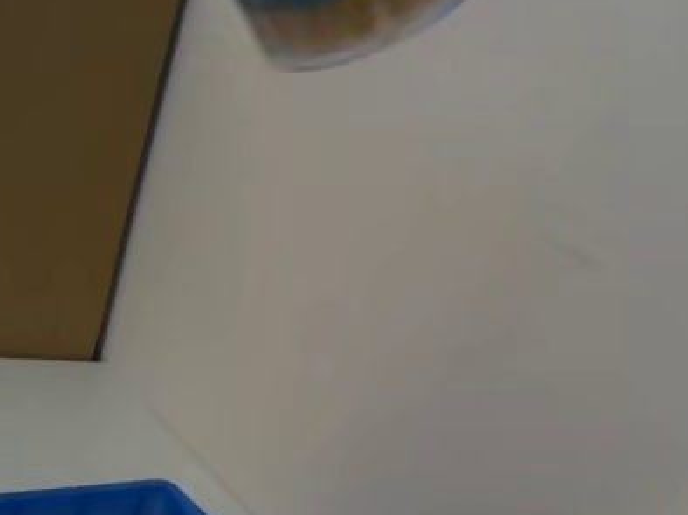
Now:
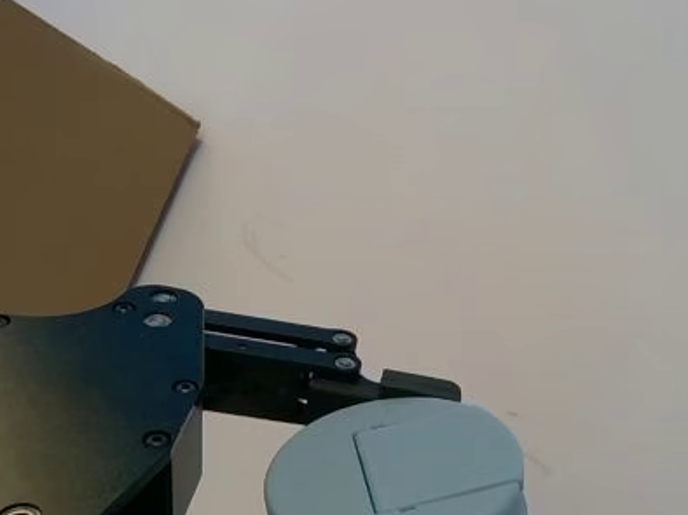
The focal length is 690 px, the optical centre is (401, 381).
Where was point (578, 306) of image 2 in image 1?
[622, 73]
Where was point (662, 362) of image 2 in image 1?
out of view
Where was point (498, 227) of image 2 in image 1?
out of view
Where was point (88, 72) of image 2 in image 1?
out of view
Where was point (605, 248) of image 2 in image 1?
out of view
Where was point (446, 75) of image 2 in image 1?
out of view
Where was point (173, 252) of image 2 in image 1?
[187, 89]
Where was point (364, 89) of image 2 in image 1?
out of view
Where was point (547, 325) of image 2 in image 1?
[586, 102]
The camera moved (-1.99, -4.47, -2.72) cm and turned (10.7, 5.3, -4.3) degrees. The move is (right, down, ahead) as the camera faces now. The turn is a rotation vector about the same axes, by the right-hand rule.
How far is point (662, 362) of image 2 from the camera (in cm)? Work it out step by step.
Same point in image 1: out of view, so can't triangulate
Depth ≈ 44.3 cm
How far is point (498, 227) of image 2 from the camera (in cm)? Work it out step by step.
Same point in image 1: out of view, so can't triangulate
Depth ≈ 53.7 cm
